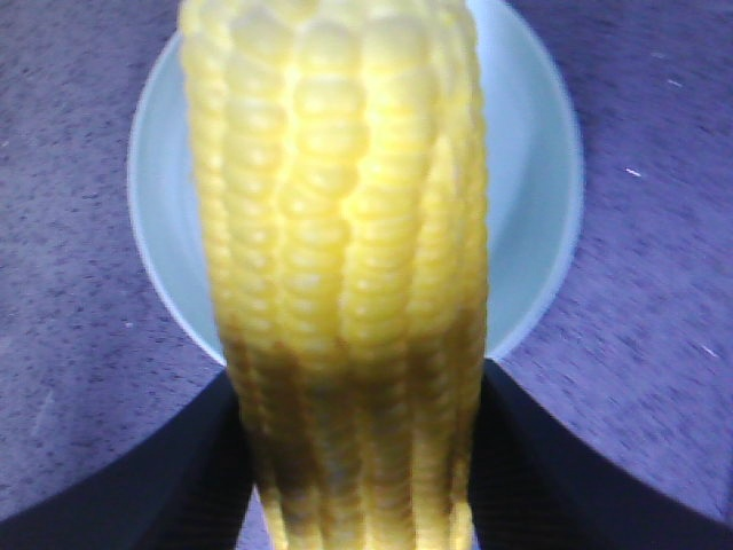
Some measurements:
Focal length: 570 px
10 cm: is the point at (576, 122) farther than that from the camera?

Yes.

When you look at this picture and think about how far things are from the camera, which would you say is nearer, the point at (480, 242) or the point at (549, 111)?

point at (480, 242)

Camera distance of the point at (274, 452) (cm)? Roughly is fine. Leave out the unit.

9

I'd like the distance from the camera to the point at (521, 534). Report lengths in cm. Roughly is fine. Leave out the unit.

8

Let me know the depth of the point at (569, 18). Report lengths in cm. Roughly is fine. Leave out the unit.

25

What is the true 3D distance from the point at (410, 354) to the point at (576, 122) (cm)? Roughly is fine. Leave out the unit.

21

